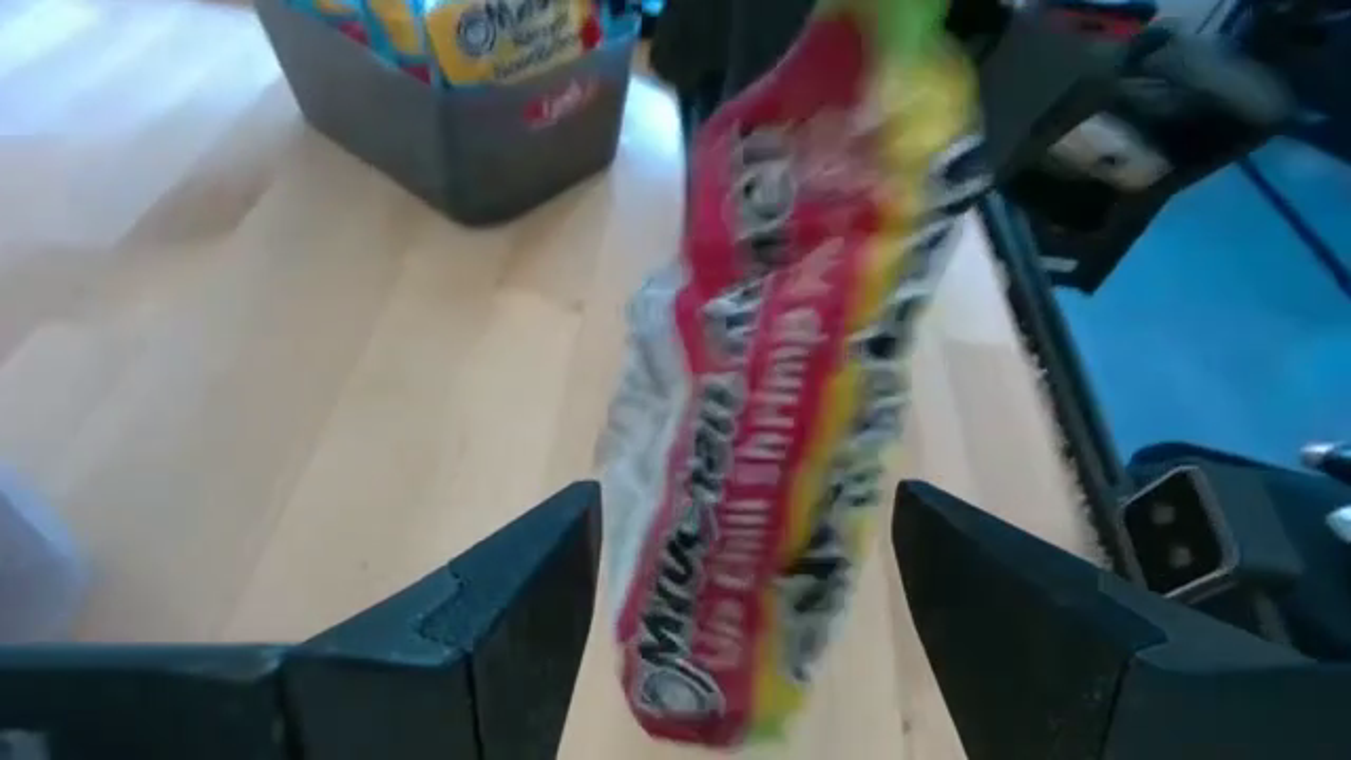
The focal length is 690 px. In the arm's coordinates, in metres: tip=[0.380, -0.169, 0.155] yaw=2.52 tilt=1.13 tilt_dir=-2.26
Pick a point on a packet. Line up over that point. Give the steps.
Packet: pixel (499, 39)
Spot straight below the gripper: (744, 505)
Offset right in the image ~ -0.093 m
Offset up in the image ~ 0.280 m
Image right, in the arm's axes = (cos(yaw), sin(yaw)) = (cos(2.52), sin(2.52)) = (-0.813, 0.582)
Image up, in the arm's axes = (-sin(yaw), cos(yaw)) = (-0.582, -0.813)
Move = offset right * image right + offset up * image up = -0.093 * (-0.813, 0.582) + 0.280 * (-0.582, -0.813) = (-0.087, -0.282) m
Goal = tip + move = (0.380, -0.169) + (-0.087, -0.282) = (0.293, -0.451) m
Distance to move = sqrt((-0.087)**2 + (-0.282)**2) = 0.295 m
Already lined up (within 0.02 m)? 0.295 >= 0.02, so no
